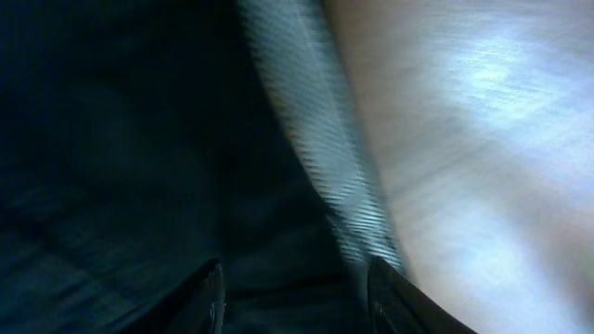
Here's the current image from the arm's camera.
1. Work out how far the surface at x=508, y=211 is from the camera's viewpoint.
17.6 centimetres
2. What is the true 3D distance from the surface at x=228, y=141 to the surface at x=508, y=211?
16.5 centimetres
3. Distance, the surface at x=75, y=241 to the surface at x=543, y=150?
23.7 centimetres
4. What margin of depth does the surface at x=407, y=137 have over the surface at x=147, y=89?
2.8 centimetres
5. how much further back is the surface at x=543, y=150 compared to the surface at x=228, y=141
3.2 centimetres
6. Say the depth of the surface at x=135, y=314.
16.0 centimetres
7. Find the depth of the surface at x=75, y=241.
13.6 centimetres
